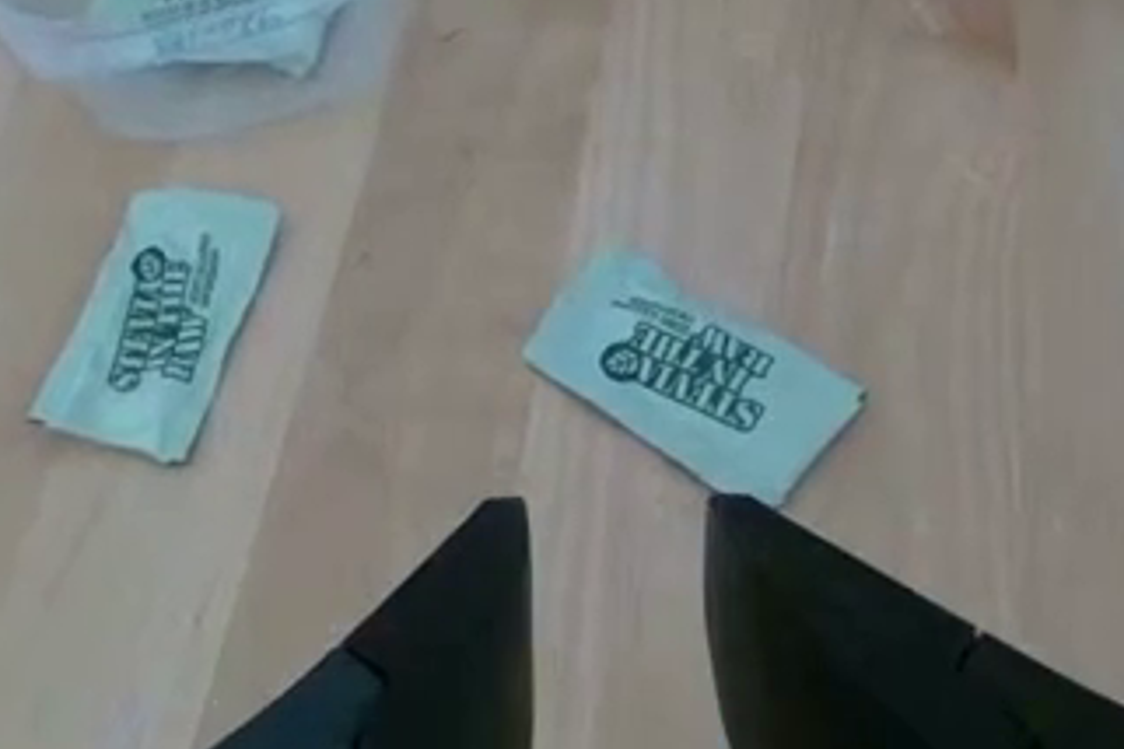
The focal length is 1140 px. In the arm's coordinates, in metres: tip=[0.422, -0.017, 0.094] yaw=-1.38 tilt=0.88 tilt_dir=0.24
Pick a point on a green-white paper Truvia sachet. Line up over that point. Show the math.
Green-white paper Truvia sachet: at (709, 386)
Where the gripper would land: (597, 731)
Offset right in the image ~ 0.024 m
Offset up in the image ~ 0.063 m
Image right, in the arm's axes = (cos(yaw), sin(yaw)) = (cos(-1.38), sin(-1.38)) = (0.190, -0.982)
Image up, in the arm's axes = (-sin(yaw), cos(yaw)) = (0.982, 0.190)
Move = offset right * image right + offset up * image up = 0.024 * (0.190, -0.982) + 0.063 * (0.982, 0.190) = (0.066, -0.012) m
Goal = tip + move = (0.422, -0.017) + (0.066, -0.012) = (0.488, -0.029) m
Length of the move = sqrt(0.066**2 + (-0.012)**2) = 0.067 m
Lined up before the move (within 0.02 m)? 0.067 >= 0.02, so no
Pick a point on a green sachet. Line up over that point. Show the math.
Green sachet: at (124, 397)
Where the gripper would land: (597, 731)
Offset right in the image ~ -0.093 m
Offset up in the image ~ 0.066 m
Image right, in the arm's axes = (cos(yaw), sin(yaw)) = (cos(-1.38), sin(-1.38)) = (0.190, -0.982)
Image up, in the arm's axes = (-sin(yaw), cos(yaw)) = (0.982, 0.190)
Move = offset right * image right + offset up * image up = -0.093 * (0.190, -0.982) + 0.066 * (0.982, 0.190) = (0.047, 0.104) m
Goal = tip + move = (0.422, -0.017) + (0.047, 0.104) = (0.469, 0.087) m
Length of the move = sqrt(0.047**2 + 0.104**2) = 0.114 m
Lined up before the move (within 0.02 m)? 0.114 >= 0.02, so no
